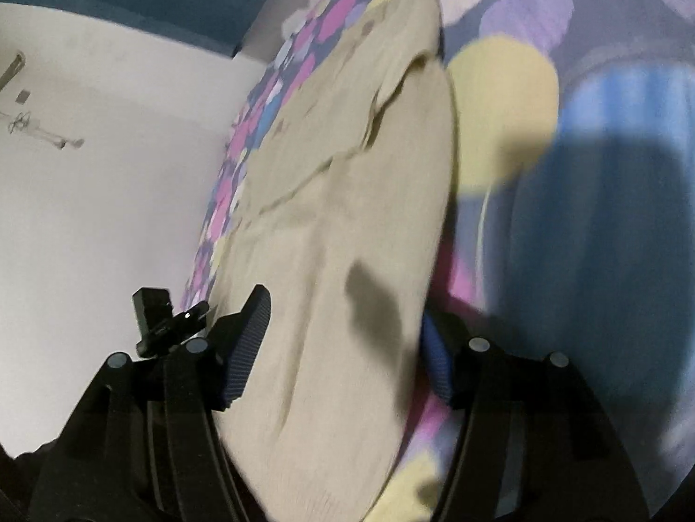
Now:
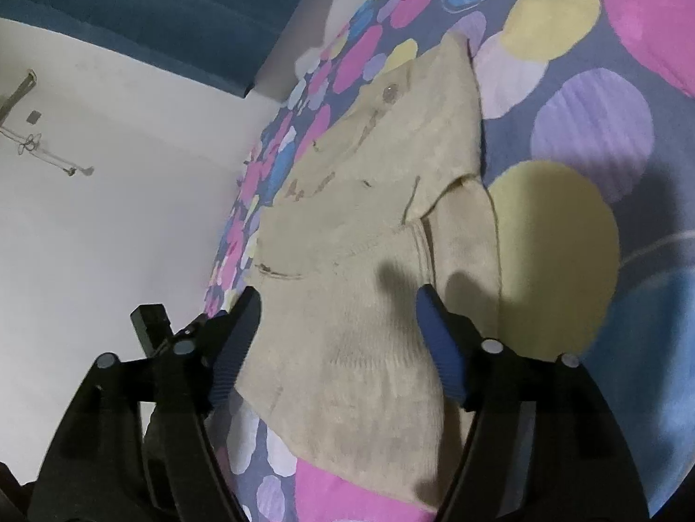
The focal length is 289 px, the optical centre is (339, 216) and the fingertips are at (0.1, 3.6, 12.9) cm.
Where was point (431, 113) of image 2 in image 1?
[399, 28]
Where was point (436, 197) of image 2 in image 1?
[401, 76]
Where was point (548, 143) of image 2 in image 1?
[493, 28]
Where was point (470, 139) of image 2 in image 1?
[429, 33]
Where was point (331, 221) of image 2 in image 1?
[312, 135]
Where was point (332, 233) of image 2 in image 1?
[314, 138]
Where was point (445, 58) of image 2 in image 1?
out of view
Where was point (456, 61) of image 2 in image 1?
out of view
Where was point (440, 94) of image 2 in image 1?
[407, 14]
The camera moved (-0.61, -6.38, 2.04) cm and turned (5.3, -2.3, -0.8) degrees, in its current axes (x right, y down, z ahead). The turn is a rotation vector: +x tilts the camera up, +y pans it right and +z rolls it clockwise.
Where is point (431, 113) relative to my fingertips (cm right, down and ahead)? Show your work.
Same point in image 1: (399, 28)
Lens distortion: too large to triangulate
Depth by eye ≈ 20.2 cm
Right of the camera ≈ 7.0 cm
Down from the camera ≈ -7.9 cm
From the fingertips = (right, down, depth) - fingertips = (7.0, -7.9, 20.2) - (0.1, 3.6, 12.9) = (6.9, -11.5, 7.3) cm
If I closed now, would that point be between the fingertips? no
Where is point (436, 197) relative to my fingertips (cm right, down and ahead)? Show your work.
Same point in image 1: (401, 76)
Lens distortion: too large to triangulate
Depth by eye ≈ 16.1 cm
Right of the camera ≈ 5.7 cm
Down from the camera ≈ -1.1 cm
From the fingertips = (right, down, depth) - fingertips = (5.7, -1.1, 16.1) - (0.1, 3.6, 12.9) = (5.6, -4.7, 3.2) cm
If I closed now, would that point be between the fingertips? no
